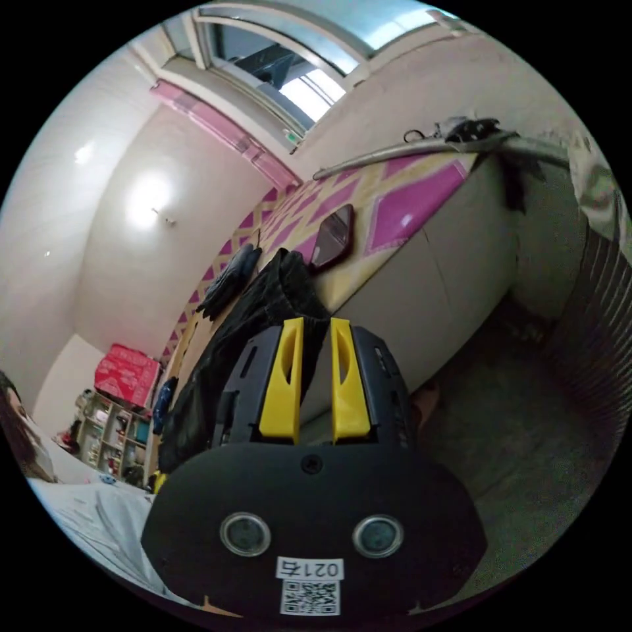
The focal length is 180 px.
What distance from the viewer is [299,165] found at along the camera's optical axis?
3.910 ft

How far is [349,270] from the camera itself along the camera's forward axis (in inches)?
10.39

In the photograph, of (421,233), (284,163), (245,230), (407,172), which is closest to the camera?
(421,233)

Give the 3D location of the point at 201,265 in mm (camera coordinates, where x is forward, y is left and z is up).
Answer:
(2024, 1480, 711)

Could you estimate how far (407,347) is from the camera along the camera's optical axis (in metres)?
0.33

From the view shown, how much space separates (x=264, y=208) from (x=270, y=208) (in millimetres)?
77

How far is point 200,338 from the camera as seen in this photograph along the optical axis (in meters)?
0.95

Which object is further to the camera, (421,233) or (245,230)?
(245,230)

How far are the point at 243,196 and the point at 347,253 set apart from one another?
2.15 metres

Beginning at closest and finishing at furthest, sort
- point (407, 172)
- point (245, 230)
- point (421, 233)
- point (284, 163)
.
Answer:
point (421, 233) → point (407, 172) → point (284, 163) → point (245, 230)

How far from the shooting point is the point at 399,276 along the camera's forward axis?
23.9 centimetres

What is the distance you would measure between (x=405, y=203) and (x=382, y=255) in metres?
0.12

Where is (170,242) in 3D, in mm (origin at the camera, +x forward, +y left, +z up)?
(1750, 1821, 979)

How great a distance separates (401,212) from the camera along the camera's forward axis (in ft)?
0.80

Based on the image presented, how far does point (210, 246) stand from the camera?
194.2 cm

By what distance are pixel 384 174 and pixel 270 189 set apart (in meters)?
1.95

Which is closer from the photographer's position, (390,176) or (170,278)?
(390,176)

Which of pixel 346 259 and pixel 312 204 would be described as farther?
pixel 312 204

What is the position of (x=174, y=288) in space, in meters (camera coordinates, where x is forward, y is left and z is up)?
(2.055, 1.936, 0.458)

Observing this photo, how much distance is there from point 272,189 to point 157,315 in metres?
2.35

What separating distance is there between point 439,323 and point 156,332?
3412mm

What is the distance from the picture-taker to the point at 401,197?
26.3 centimetres

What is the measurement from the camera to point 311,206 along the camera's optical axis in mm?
686
